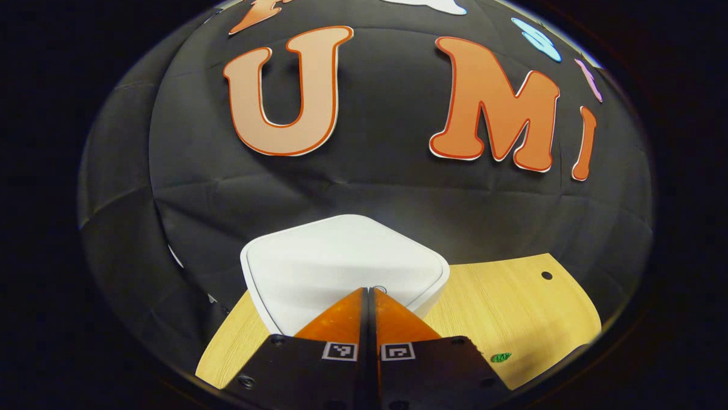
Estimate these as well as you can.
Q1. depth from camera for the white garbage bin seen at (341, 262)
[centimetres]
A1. 22.1

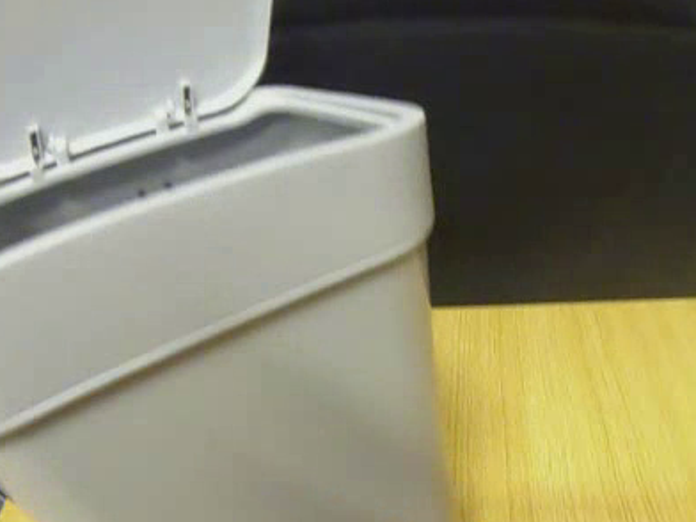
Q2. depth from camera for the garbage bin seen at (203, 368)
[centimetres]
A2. 18.3

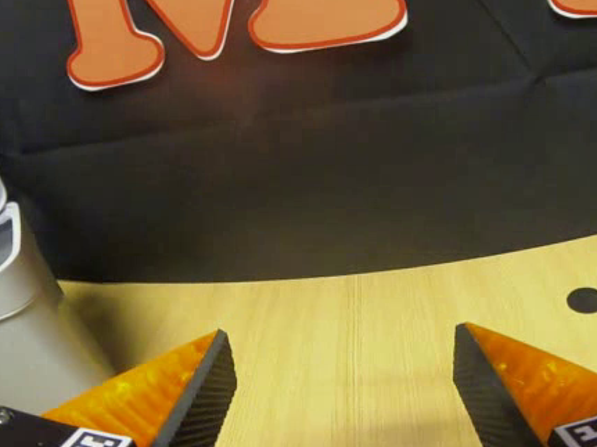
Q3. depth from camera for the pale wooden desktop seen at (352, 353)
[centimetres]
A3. 49.5

